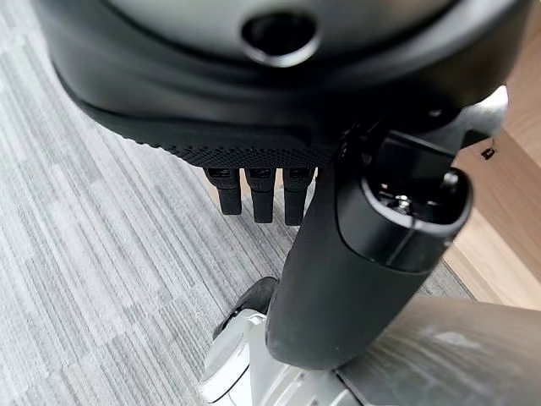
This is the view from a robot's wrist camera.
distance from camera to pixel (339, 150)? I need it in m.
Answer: Roughly 0.060 m.
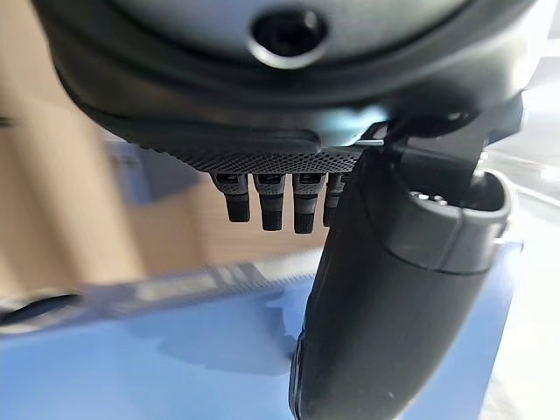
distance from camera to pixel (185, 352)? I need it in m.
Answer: Roughly 0.106 m.
